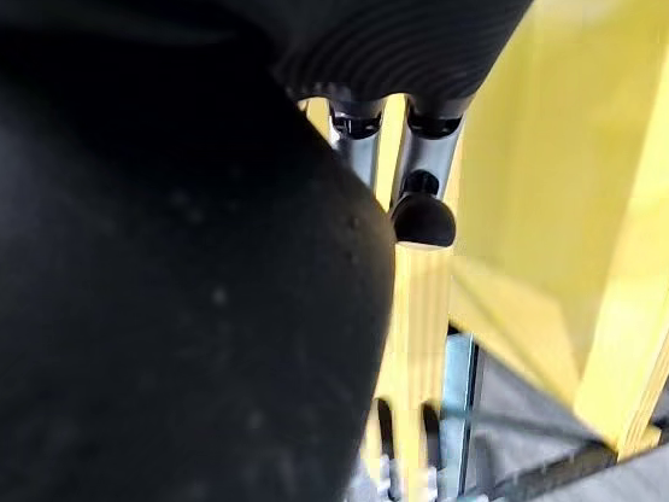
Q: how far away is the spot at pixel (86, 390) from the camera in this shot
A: roughly 3.8 cm
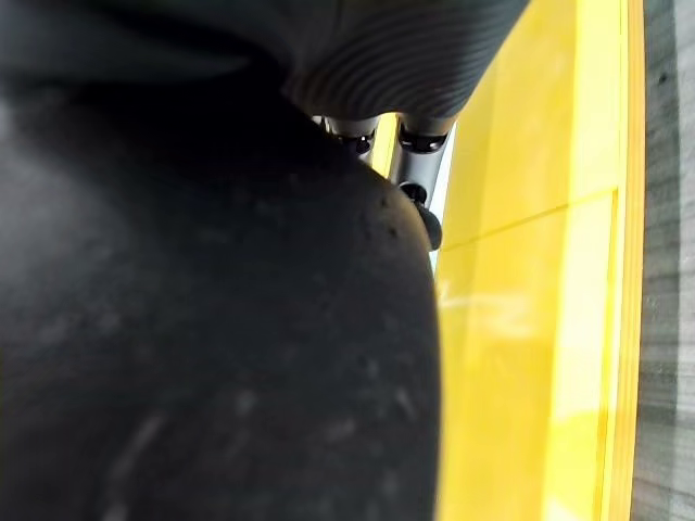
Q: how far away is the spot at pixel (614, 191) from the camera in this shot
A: roughly 42.4 cm
